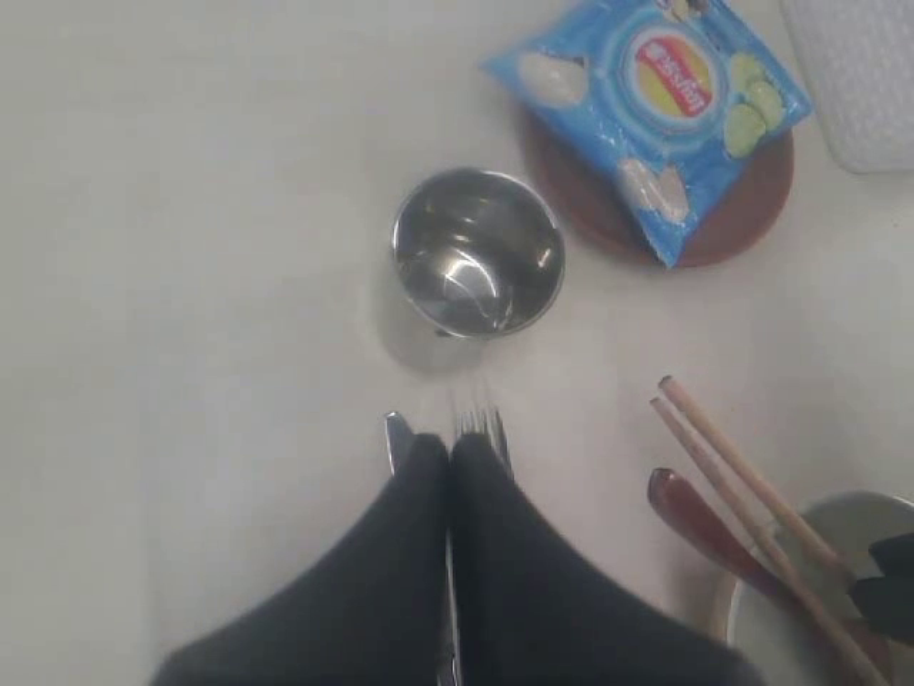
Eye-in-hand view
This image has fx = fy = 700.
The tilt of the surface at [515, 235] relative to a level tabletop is 84°.
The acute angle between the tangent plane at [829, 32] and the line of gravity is 3°.
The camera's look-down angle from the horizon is 71°.
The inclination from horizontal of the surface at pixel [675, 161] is 31°.
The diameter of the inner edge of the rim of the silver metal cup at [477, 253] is 60 millimetres.
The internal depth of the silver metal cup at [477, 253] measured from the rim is 74 millimetres.
